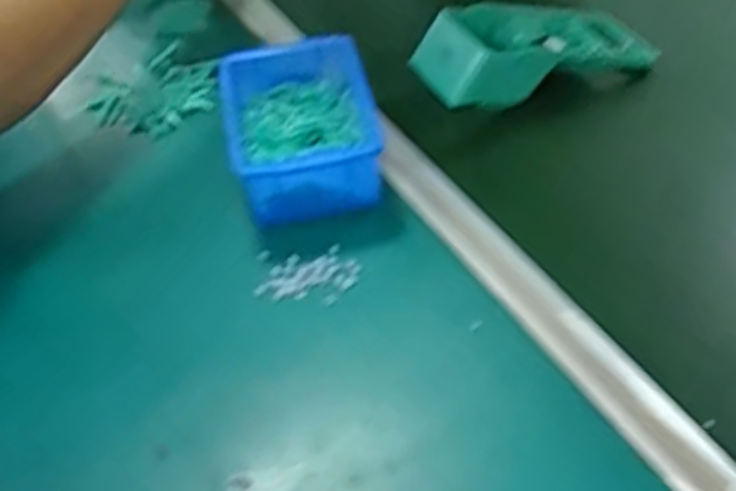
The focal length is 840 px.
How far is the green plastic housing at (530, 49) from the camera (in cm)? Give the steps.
Endpoints: (410, 57), (659, 55)
True span: about 19.8 cm
Span in pixels = sqrt((659 - 410)^2 + (57 - 55)^2) = 249 px
Depth = focal length * true span / span in pixels = 840 * 19.8 / 249 = 66.8 cm
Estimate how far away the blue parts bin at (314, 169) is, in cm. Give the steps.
Endpoints: (283, 45), (318, 218)
True span: about 12.5 cm
Span in pixels = sqrt((318 - 283)^2 + (218 - 45)^2) = 177 px
Depth = focal length * true span / span in pixels = 840 * 12.5 / 177 = 59.3 cm
